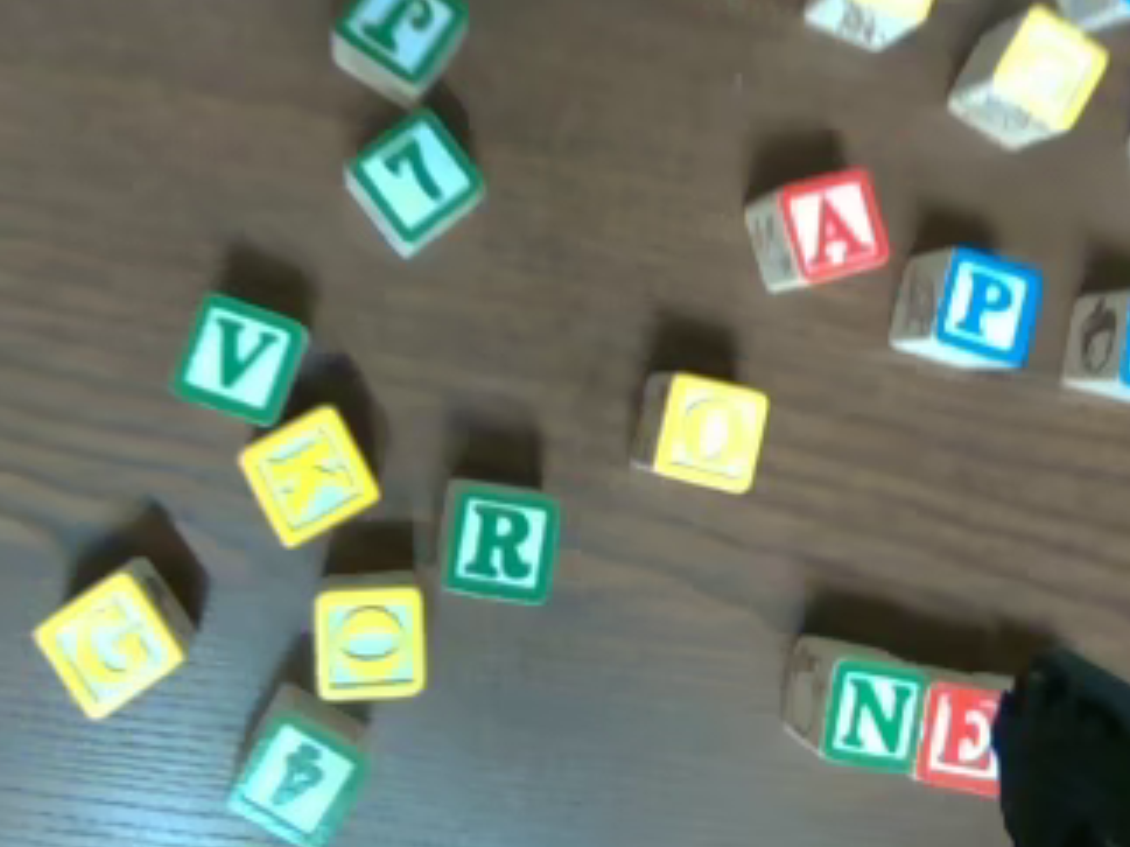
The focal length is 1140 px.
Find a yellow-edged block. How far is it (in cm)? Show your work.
Location: (113, 638)
Edges: (60, 679), (172, 601)
Apparent span = sqrt((172 - 60)^2 + (679 - 601)^2) = 136 px
Physical span: about 3.5 cm
Depth = focal length * physical span / apparent span = 1140 * 3.5 / 136 = 29.3 cm
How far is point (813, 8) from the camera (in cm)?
36.8
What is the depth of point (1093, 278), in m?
0.381
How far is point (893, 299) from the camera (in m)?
0.372
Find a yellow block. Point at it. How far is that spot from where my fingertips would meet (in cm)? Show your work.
Where the fingertips would meet: at (465, 715), depth: about 9.5 cm
Yellow block: at (309, 474), depth: about 31.7 cm
Ahead = object depth - fingertip depth = 31.7 - 9.5 = 22.2 cm
Right of the fingertips: about -4.6 cm
Down from the fingertips: about 1.1 cm
Distance = sqrt(ahead^2 + right^2 + down^2) = sqrt(22.2^2 + (-4.6)^2 + 1.1^2) = 22.7 cm
